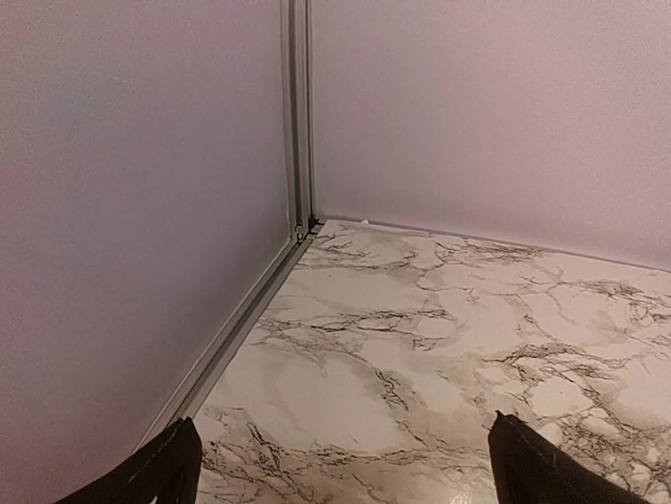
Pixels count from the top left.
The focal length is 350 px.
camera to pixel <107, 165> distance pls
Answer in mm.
189 mm.

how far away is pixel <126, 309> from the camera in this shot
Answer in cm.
22 cm.

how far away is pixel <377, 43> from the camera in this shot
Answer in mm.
388 mm.

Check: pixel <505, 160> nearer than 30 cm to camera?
No.

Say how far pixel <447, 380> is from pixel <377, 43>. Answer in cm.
39 cm.

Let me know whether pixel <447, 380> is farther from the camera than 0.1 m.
Yes.

